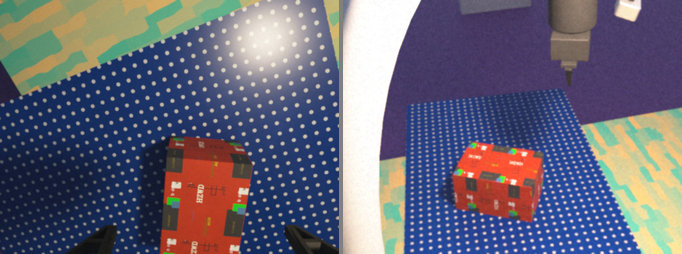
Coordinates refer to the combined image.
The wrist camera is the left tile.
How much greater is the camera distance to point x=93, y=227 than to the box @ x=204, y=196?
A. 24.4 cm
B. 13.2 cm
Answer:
B
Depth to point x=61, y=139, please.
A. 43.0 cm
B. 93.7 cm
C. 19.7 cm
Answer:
A
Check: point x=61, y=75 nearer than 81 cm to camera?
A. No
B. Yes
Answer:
B
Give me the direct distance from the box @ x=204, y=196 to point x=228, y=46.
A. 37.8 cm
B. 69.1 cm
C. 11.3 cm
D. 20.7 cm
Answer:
D
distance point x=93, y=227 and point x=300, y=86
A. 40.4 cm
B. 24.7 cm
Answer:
A
